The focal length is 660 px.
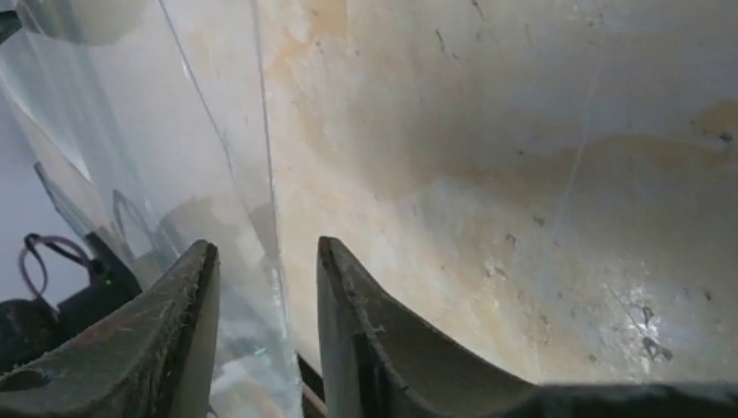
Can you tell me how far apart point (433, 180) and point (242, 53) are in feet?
0.23

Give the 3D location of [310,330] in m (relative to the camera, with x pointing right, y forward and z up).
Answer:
(-0.023, 0.256, -0.047)

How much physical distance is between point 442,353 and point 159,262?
1.271 ft

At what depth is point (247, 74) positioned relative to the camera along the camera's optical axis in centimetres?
18.0

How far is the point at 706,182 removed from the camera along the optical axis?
9.2 centimetres

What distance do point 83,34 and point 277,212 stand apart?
15.2cm

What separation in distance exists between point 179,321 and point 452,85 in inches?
2.45

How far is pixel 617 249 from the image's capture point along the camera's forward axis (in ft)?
0.36

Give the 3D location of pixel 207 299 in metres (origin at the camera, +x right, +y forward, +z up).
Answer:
(-0.033, 0.131, -0.018)

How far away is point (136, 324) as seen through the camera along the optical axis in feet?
0.30

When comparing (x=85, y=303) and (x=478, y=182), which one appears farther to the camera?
(x=85, y=303)

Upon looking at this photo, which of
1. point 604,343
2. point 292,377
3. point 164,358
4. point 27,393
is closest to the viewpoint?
point 27,393

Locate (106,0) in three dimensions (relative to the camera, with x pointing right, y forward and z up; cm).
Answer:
(-10.4, 24.4, 8.2)

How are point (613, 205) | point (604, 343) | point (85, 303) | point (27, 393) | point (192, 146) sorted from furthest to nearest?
point (85, 303), point (192, 146), point (604, 343), point (613, 205), point (27, 393)

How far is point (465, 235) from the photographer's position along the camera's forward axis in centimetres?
14.2

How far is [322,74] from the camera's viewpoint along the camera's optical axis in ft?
0.49

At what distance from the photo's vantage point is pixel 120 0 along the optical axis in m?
0.23

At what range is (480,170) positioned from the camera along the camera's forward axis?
126 millimetres

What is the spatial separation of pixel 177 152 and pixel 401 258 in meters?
0.14

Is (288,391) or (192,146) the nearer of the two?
(192,146)

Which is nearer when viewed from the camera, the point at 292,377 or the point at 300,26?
the point at 300,26

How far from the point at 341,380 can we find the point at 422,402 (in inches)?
2.27

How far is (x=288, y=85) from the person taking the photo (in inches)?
6.51
